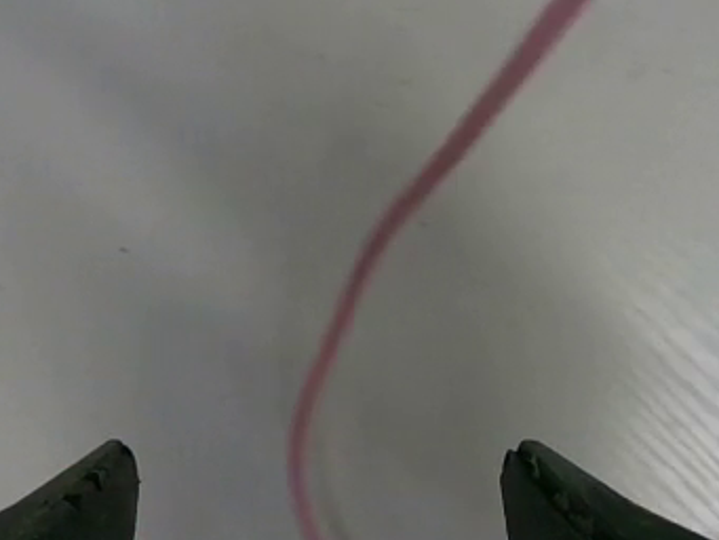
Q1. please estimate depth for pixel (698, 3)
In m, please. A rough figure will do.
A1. I'd estimate 0.19 meters.

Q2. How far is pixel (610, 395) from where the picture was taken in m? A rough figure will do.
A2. Close to 0.19 meters.

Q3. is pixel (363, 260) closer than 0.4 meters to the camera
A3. Yes.

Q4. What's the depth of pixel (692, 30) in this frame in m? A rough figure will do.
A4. Close to 0.19 meters.

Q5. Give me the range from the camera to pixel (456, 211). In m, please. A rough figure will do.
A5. I'd say 0.20 meters.

